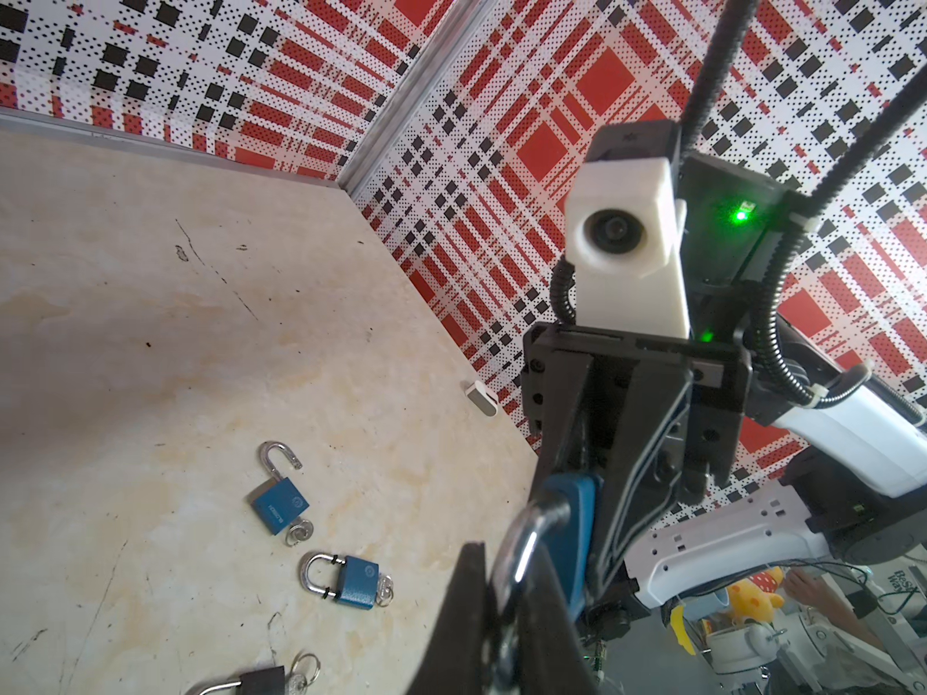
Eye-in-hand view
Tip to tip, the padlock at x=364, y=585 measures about 94 mm.
